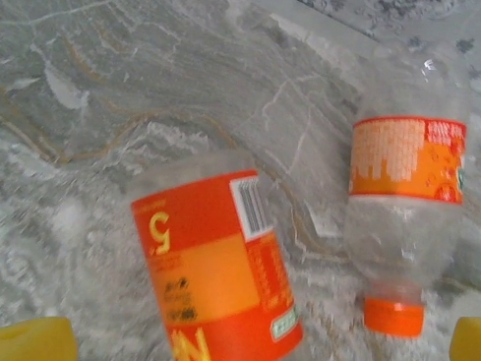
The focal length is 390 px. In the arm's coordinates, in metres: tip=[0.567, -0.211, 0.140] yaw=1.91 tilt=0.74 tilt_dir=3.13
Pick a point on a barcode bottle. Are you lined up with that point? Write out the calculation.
Barcode bottle: at (217, 277)
Going straight down, the gripper lands at: (219, 322)
Offset right in the picture ~ -0.001 m
Offset up in the picture ~ 0.016 m
Picture right, in the arm's axes = (cos(yaw), sin(yaw)) = (cos(1.91), sin(1.91)) = (-0.333, 0.943)
Picture up, in the arm's axes = (-sin(yaw), cos(yaw)) = (-0.943, -0.333)
Move = offset right * picture right + offset up * picture up = -0.001 * (-0.333, 0.943) + 0.016 * (-0.943, -0.333) = (-0.015, -0.006) m
Goal = tip + move = (0.567, -0.211) + (-0.015, -0.006) = (0.552, -0.217) m
Distance to move = sqrt((-0.015)**2 + (-0.006)**2) = 0.016 m
Lined up (within 0.02 m)? 0.016 < 0.02, so yes
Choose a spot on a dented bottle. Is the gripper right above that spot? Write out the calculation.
Dented bottle: at (407, 223)
Going straight down, the gripper lands at: (219, 322)
Offset right in the picture ~ 0.093 m
Offset up in the picture ~ 0.042 m
Picture right, in the arm's axes = (cos(yaw), sin(yaw)) = (cos(1.91), sin(1.91)) = (-0.333, 0.943)
Picture up, in the arm's axes = (-sin(yaw), cos(yaw)) = (-0.943, -0.333)
Move = offset right * picture right + offset up * picture up = 0.093 * (-0.333, 0.943) + 0.042 * (-0.943, -0.333) = (-0.071, 0.074) m
Goal = tip + move = (0.567, -0.211) + (-0.071, 0.074) = (0.496, -0.137) m
Distance to move = sqrt((-0.071)**2 + 0.074**2) = 0.103 m
Lined up (within 0.02 m)? 0.103 >= 0.02, so no
